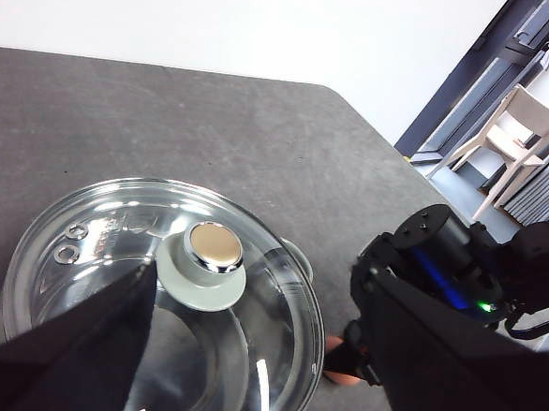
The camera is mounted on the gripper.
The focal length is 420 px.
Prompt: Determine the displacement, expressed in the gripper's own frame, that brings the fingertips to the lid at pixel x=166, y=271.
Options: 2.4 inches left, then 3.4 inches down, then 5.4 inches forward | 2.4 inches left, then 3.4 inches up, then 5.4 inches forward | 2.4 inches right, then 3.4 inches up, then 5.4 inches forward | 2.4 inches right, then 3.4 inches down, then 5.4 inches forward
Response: 2.4 inches left, then 3.4 inches down, then 5.4 inches forward

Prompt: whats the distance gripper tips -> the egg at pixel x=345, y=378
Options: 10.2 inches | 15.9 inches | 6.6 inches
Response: 15.9 inches

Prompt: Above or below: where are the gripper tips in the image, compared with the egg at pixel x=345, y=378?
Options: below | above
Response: above

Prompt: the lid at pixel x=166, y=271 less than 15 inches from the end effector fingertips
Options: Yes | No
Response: Yes

